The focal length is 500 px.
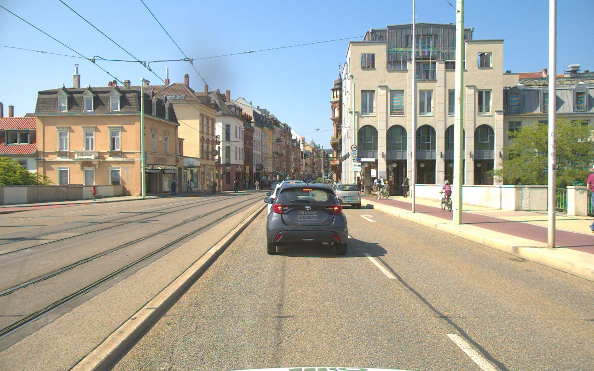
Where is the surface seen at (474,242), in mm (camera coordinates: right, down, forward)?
(4551, 1507, 13188)

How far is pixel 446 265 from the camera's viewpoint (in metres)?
9.45

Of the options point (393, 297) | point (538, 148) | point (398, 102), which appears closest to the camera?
point (393, 297)

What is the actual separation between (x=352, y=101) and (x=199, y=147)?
3173cm

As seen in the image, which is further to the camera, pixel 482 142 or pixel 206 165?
pixel 206 165

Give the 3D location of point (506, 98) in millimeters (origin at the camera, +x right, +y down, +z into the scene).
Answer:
(20553, -8019, 50051)

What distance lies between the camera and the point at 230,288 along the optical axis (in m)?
7.20

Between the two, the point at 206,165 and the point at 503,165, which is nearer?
the point at 503,165

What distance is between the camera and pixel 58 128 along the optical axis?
5216 cm

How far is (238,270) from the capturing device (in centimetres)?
860

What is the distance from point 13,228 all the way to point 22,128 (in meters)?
44.6

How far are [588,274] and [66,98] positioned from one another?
53480 millimetres

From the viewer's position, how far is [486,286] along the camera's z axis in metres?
7.49

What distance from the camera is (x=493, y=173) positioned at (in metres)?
45.7

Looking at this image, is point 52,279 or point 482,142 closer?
point 52,279

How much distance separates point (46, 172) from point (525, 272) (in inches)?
2104

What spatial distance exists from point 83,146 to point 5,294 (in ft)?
163

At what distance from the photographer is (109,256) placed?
32.3 ft

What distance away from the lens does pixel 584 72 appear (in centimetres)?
6518

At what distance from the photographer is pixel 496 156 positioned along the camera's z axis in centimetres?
4903

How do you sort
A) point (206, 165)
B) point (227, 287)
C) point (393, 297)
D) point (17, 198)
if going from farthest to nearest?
point (206, 165)
point (17, 198)
point (227, 287)
point (393, 297)

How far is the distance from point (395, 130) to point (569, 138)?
15331 millimetres

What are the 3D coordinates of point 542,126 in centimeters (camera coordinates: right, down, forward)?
(2036, -450, 4224)
